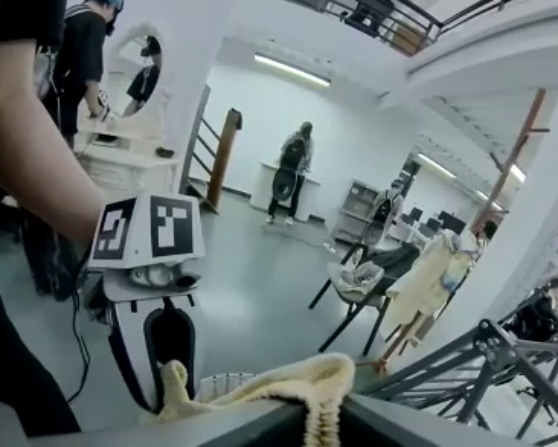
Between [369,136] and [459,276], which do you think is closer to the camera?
[459,276]

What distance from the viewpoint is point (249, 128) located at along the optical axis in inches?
159.76

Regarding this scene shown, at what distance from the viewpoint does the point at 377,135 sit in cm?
400.6

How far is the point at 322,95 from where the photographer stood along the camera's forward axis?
3863mm

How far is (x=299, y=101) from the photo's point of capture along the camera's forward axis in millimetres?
3911

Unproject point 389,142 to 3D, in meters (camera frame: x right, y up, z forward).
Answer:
(1.985, 1.599, 4.035)

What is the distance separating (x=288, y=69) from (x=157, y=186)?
300.9cm

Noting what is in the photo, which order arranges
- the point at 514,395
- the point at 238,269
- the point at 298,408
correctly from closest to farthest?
1. the point at 298,408
2. the point at 514,395
3. the point at 238,269

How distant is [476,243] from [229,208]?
3231 millimetres

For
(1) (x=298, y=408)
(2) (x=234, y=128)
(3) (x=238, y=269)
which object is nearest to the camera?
(1) (x=298, y=408)

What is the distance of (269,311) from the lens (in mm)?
1576

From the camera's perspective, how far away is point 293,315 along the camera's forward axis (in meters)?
1.609

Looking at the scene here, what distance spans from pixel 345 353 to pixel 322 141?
11.928 ft

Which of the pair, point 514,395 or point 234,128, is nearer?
point 514,395

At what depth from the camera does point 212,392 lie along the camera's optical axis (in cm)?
58.1

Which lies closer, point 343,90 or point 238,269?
point 238,269

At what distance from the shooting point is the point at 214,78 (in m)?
3.807

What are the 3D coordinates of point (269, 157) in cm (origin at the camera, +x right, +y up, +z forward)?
(-18.8, 115.8, 419.8)

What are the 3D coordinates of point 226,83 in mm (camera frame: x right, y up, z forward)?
(-933, 2369, 3833)

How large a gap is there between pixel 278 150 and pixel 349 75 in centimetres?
170.4

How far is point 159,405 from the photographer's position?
15.1 centimetres

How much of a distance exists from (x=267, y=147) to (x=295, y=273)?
8.732 feet

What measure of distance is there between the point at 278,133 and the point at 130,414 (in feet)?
13.553
